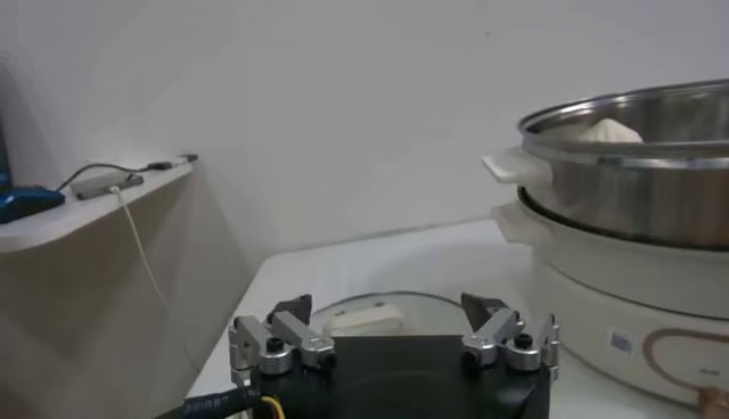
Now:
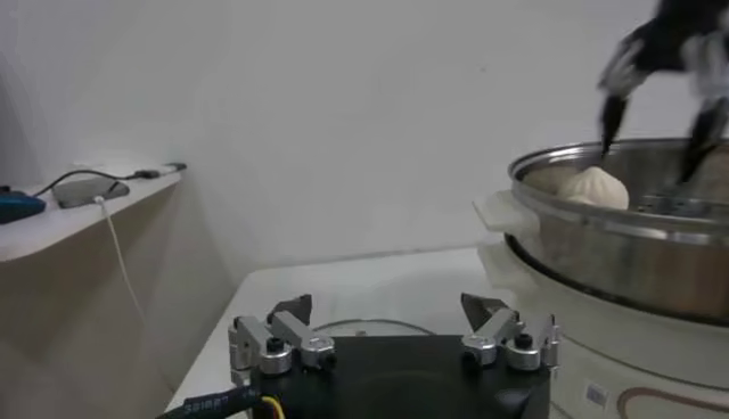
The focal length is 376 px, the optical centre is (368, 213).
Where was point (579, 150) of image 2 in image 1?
[591, 105]
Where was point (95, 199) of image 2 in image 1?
[111, 189]
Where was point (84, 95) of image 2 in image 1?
[94, 92]
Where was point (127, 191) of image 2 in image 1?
[141, 181]
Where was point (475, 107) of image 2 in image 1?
[481, 75]
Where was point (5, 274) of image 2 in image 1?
[34, 274]
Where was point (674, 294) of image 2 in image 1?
[697, 225]
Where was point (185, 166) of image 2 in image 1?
[196, 157]
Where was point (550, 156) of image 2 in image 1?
[562, 112]
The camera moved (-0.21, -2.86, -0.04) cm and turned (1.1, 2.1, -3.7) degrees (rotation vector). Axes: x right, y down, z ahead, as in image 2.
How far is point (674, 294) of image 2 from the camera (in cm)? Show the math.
Same point in image 1: (697, 225)
Lens distortion: small
With the camera's turn undone = (697, 225) rotated by (-1.1, -2.1, 3.7) degrees = (672, 252)
Parallax in y = 252 - 294 = -42 px
Pixels from centre = 252 - 213 = 39 px
Depth = (focal length * move down - pixels from centre * move ahead) / parallax = (376 * (-2.86) - 39 * (-0.04)) / (-42) = (-1075.36 - (-1.56)) / (-42) = -1073.8 / (-42) = 25.6 cm
